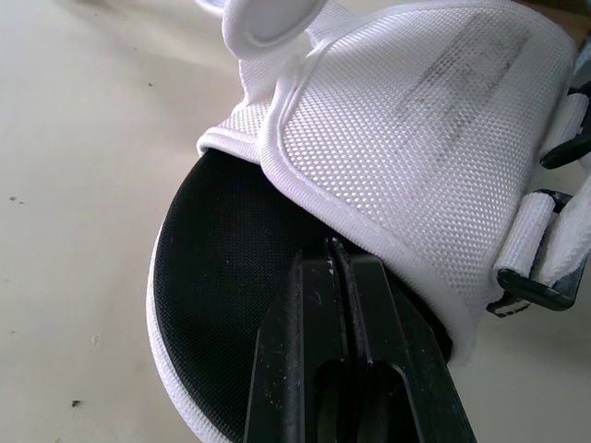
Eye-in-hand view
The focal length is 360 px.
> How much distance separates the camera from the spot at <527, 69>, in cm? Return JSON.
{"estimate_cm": 10.7}
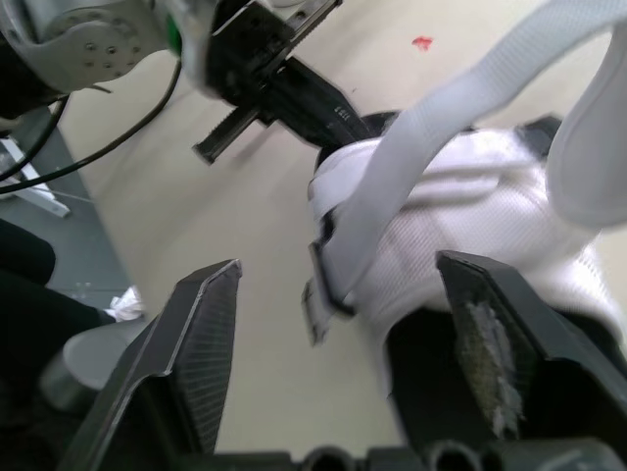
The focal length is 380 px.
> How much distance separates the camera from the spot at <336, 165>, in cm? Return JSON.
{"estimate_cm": 16.7}
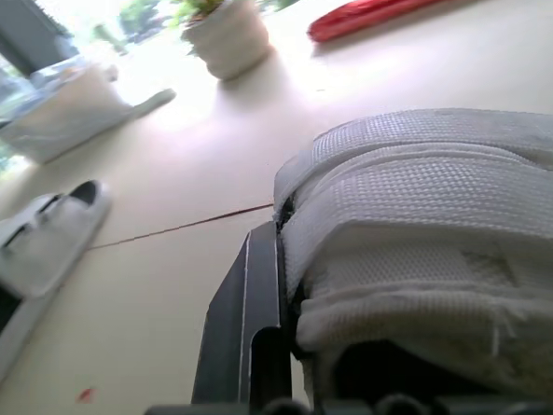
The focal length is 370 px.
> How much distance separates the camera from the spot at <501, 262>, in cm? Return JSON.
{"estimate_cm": 5.6}
